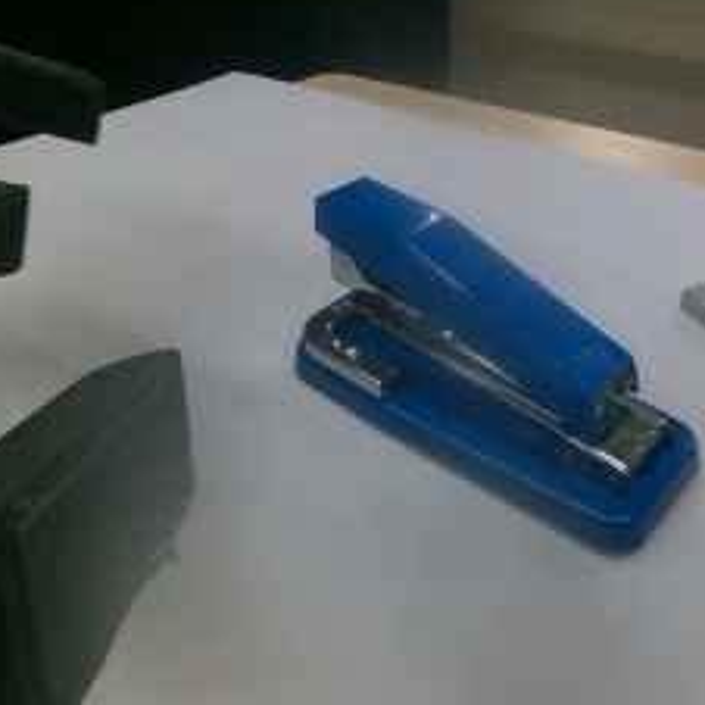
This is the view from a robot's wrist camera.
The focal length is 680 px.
Tell me the distance from the camera to the stapler at (450, 350). (Unit: inches)
8.1 inches
Quick one: is the stapler at (450, 350) under 1 inch wide?
Nope
what length is the stapler at (450, 350)
(Unit: inches)
5.0 inches
